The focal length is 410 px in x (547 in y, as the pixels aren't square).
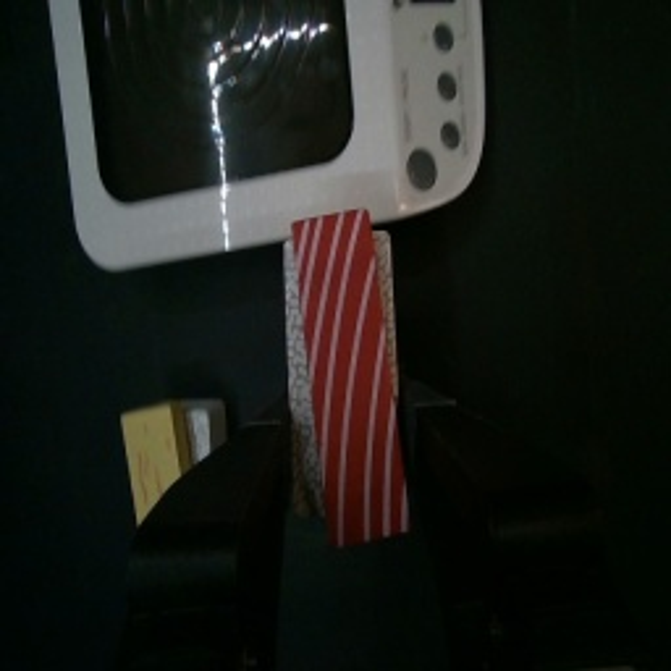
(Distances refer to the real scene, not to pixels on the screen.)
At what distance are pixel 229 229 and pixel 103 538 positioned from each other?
12.1cm

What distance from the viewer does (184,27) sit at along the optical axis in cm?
15.2

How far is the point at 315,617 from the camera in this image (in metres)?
0.172

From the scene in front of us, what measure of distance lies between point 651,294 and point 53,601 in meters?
0.273

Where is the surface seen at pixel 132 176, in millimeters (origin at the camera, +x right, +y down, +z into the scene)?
(-79, -47, 158)

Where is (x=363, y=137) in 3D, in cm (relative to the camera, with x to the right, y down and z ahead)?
(0.9, -5.3, 14.4)

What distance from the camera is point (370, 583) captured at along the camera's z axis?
0.170 m

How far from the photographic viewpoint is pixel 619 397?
0.160 m

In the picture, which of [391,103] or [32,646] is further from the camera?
[32,646]

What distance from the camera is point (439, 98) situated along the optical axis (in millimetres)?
143

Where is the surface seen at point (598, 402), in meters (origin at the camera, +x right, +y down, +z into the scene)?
(0.103, 0.019, 0.160)

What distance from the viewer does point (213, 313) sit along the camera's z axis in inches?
6.66

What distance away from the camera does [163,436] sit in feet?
0.478

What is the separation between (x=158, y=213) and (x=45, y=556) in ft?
0.433

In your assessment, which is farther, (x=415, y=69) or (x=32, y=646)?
(x=32, y=646)

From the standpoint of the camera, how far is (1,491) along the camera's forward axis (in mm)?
185

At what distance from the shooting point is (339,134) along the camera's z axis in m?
0.147

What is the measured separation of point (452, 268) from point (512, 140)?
43 millimetres

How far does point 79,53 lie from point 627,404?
0.234 m

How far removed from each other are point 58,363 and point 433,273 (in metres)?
0.163
